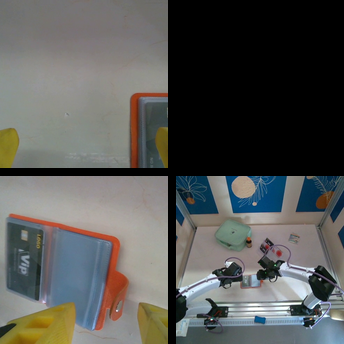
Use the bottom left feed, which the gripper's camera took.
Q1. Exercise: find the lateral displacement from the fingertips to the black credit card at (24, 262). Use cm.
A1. From here, 9.7 cm left.

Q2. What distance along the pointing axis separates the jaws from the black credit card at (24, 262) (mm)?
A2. 74 mm.

